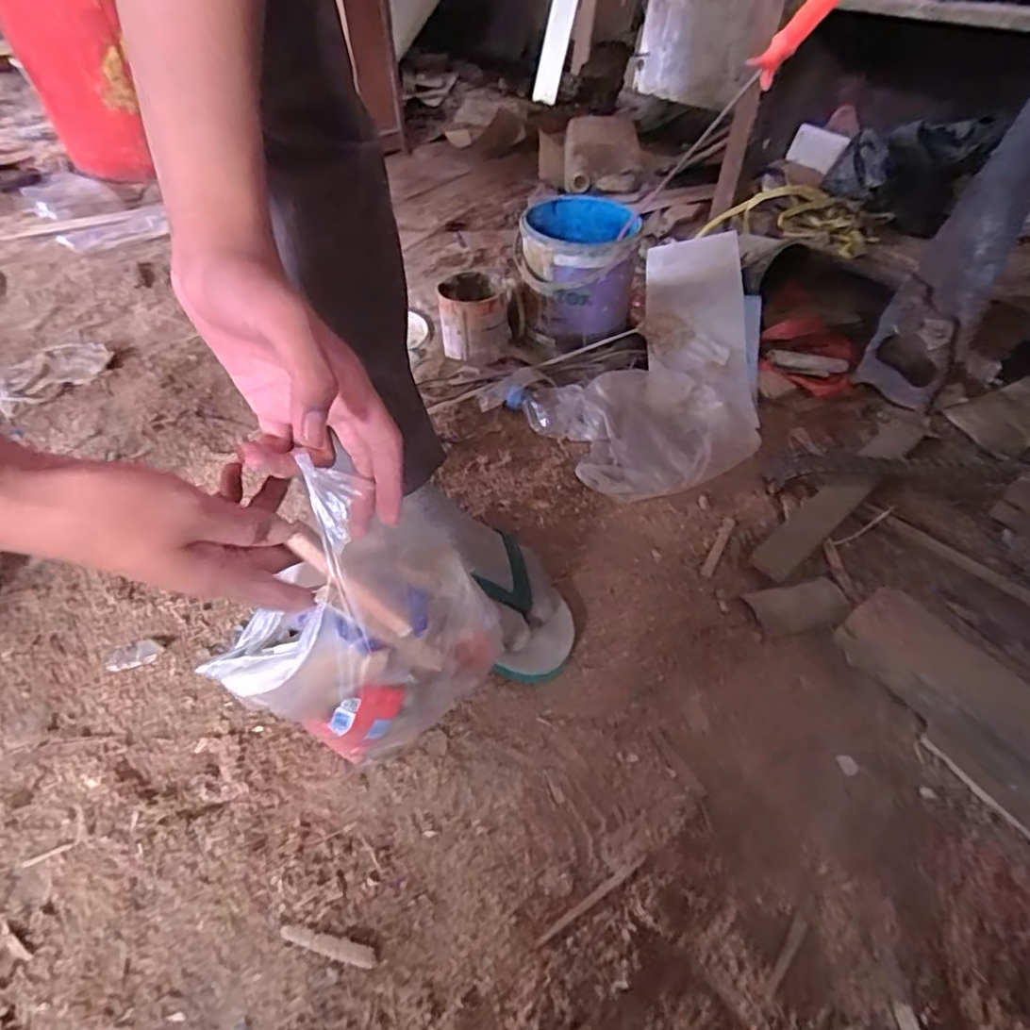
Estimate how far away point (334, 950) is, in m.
0.421
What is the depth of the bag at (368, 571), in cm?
44.4
